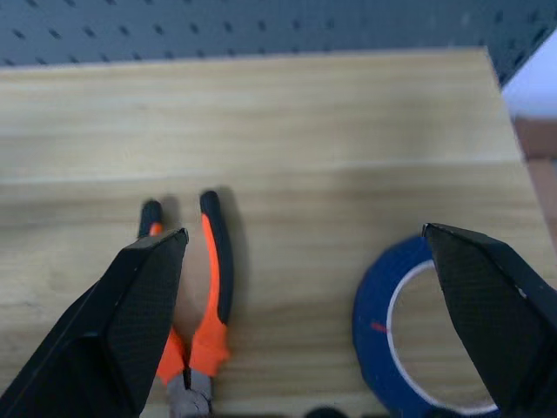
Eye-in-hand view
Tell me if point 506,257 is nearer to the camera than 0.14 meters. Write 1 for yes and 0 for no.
1
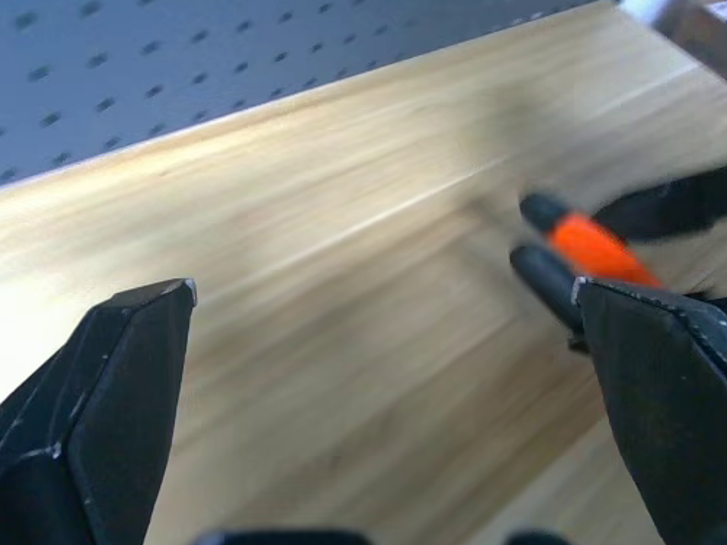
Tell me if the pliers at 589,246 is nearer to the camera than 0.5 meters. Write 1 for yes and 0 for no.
1
